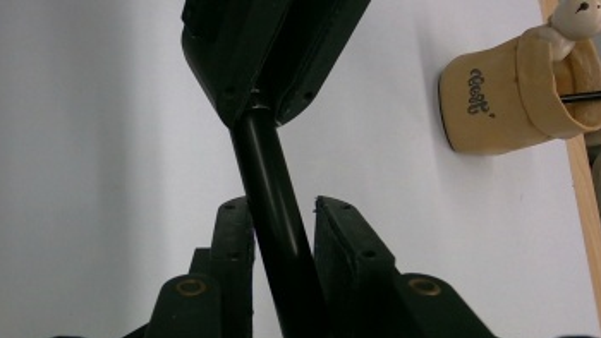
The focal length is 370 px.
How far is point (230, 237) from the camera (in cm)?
8.0
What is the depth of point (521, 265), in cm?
31.0
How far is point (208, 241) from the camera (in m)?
0.194
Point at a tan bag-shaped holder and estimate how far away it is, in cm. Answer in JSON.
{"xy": [503, 83], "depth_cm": 24.7}
